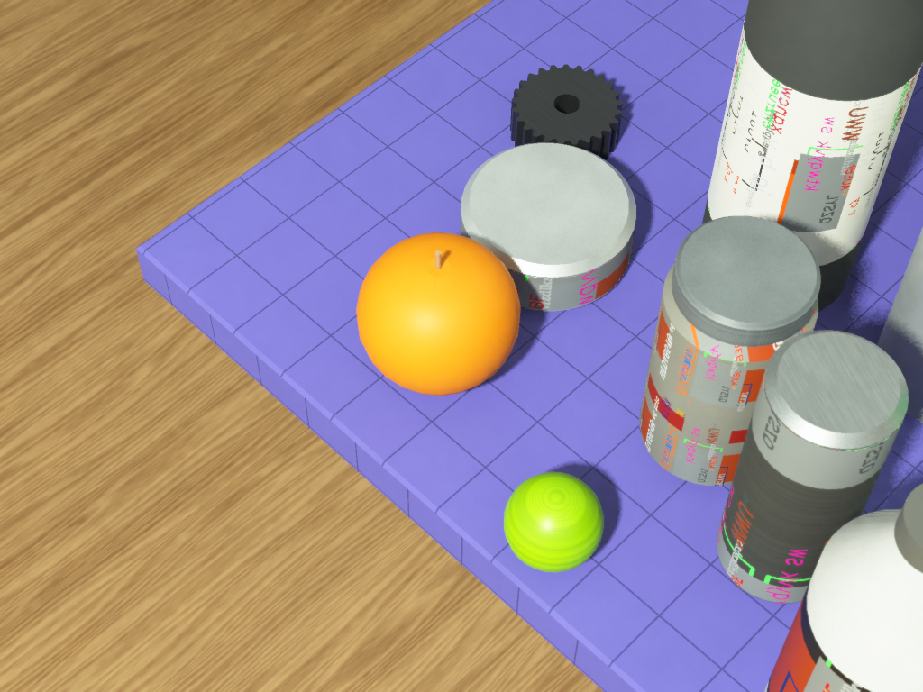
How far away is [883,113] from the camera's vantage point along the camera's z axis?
65.4cm

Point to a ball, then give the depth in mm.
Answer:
[553,522], 652 mm

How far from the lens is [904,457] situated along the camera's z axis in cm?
71.9

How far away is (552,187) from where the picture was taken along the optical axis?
0.765 metres

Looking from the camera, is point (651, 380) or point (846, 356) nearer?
point (846, 356)

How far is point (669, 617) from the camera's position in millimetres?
672

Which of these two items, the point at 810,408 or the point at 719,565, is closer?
the point at 810,408

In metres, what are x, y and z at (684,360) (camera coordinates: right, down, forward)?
(0.091, 0.006, 0.640)

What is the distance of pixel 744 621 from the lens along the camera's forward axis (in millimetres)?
671

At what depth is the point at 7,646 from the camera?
5.515ft

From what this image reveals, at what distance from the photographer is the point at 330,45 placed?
86.97 inches

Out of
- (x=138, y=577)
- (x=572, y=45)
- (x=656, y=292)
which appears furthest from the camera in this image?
(x=138, y=577)

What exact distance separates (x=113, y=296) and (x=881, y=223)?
4.330 feet

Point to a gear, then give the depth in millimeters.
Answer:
(567, 110), 829 millimeters

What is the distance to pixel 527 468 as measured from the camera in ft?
2.341

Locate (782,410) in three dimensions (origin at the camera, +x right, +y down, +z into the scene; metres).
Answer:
(0.117, 0.024, 0.576)

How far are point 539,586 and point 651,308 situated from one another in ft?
0.527

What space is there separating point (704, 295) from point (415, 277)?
0.137m

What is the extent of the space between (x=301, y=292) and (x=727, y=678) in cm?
27.6
